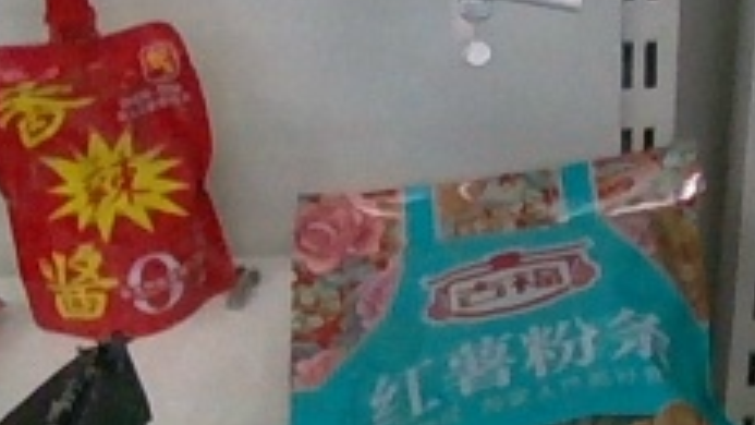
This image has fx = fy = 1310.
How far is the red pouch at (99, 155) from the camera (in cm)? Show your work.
True size: about 9.4 cm
Opposite edges: (0, 188), (208, 120)
Apparent size = sqrt((208 - 0)^2 + (188 - 120)^2) = 219 px
Distance = focal length * true size / apparent size = 1310 * 9.4 / 219 = 56.2 cm
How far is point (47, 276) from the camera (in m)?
0.593
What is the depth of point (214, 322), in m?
0.623
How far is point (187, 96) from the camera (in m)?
0.576
